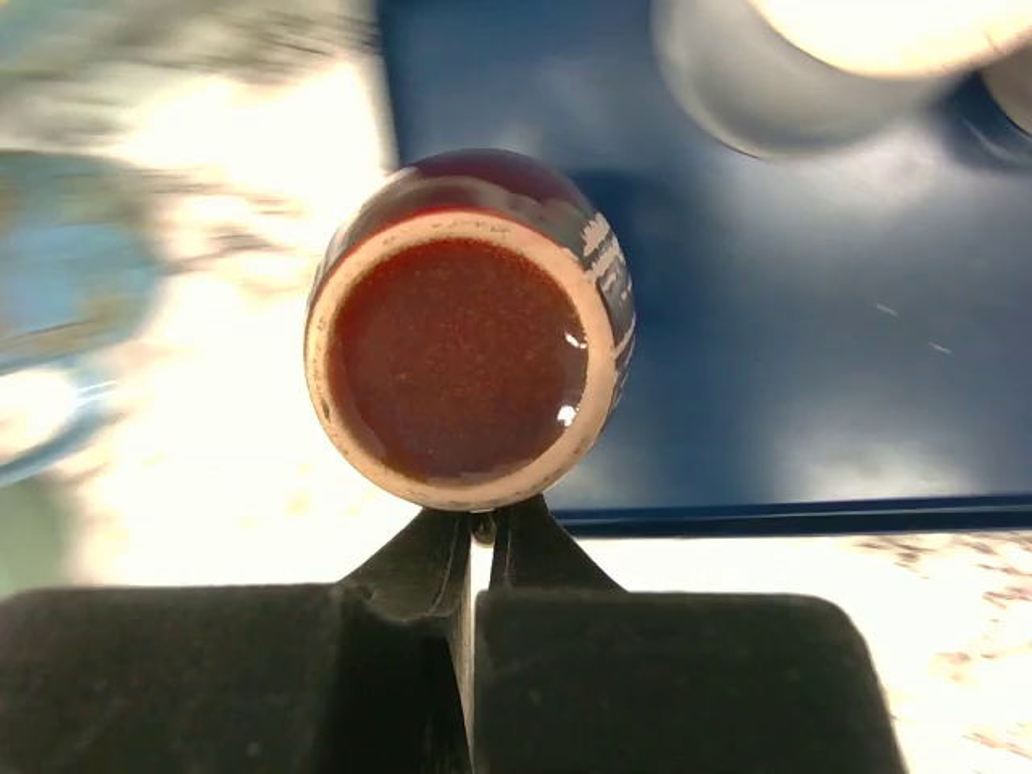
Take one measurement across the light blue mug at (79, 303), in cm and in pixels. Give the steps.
True size ≈ 12.4 cm
Opposite edges: (79, 157), (79, 447)
Size in pixels = 447 - 157 = 290 px
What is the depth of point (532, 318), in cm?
8.1
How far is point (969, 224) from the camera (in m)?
0.194
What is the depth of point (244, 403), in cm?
29.2
